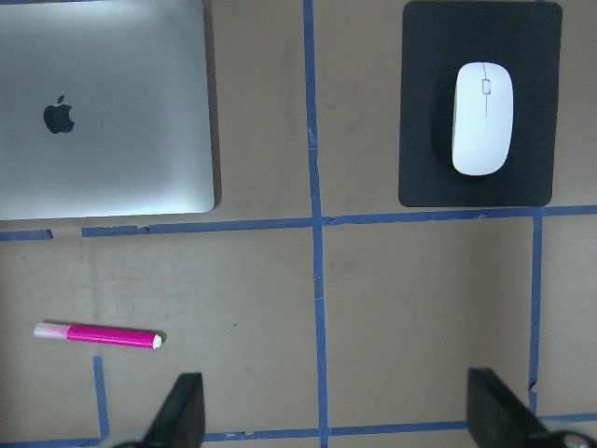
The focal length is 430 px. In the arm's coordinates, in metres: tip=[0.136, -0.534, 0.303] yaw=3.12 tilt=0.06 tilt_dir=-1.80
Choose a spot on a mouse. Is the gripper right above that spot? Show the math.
Mouse: pixel (483, 97)
Where the gripper would land: (308, 263)
Offset right in the picture ≈ 0.175 m
Offset up in the picture ≈ 0.168 m
Picture right, in the arm's axes = (cos(yaw), sin(yaw)) = (cos(3.12), sin(3.12)) = (-1.000, 0.022)
Picture up, in the arm's axes = (-sin(yaw), cos(yaw)) = (-0.022, -1.000)
Move = offset right · picture right + offset up · picture up = 0.175 · (-1.000, 0.022) + 0.168 · (-0.022, -1.000) = (-0.179, -0.164) m
New position = tip + move = (0.136, -0.534) + (-0.179, -0.164) = (-0.043, -0.698) m
Length of the move = √((-0.179)² + (-0.164)²) = 0.243 m
Lined up (within 0.02 m)? 0.243 ≥ 0.02, so no
